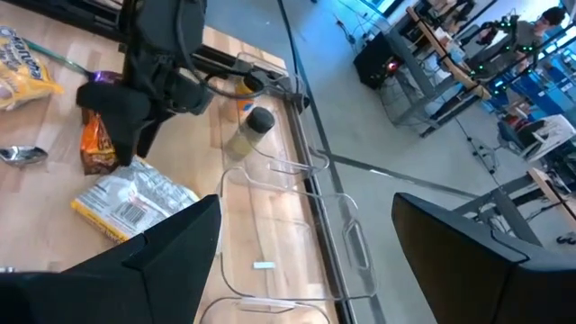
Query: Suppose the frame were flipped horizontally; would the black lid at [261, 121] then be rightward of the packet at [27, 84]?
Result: No.
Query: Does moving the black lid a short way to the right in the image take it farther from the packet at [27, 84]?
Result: Yes.
